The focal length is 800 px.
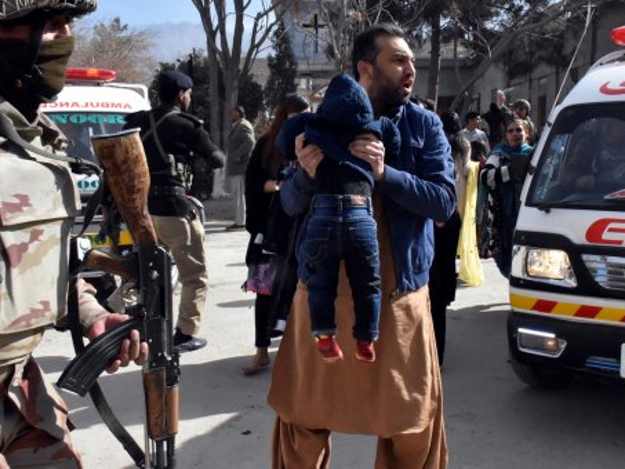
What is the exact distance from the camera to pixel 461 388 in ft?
16.3

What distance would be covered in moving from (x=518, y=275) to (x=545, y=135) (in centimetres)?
93

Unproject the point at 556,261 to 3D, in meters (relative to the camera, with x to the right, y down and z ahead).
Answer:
(1.27, 0.14, 4.12)

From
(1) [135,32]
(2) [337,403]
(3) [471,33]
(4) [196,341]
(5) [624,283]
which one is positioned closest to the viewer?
(2) [337,403]

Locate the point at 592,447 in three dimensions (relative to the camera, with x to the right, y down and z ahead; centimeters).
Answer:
(143, 109, 404)

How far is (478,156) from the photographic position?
916 centimetres

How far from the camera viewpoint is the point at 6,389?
191cm

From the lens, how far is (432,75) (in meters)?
22.1

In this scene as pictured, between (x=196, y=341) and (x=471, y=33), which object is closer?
(x=196, y=341)

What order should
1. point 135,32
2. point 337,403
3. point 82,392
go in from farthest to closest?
point 135,32 > point 337,403 > point 82,392

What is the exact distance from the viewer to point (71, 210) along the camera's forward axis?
196 centimetres

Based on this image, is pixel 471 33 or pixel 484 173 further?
pixel 471 33

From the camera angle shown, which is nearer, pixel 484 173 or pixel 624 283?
pixel 624 283

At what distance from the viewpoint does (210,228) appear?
12643mm

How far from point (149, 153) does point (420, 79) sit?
2748 cm

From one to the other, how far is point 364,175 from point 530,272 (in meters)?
2.05

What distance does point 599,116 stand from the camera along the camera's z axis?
14.7 ft

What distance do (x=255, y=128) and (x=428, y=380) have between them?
1953cm

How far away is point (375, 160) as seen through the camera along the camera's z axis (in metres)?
2.49

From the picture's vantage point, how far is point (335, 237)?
2437 millimetres

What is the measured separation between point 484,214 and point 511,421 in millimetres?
2801

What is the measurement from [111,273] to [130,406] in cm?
259

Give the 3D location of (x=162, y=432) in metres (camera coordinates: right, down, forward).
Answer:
(-0.43, 0.56, 2.25)
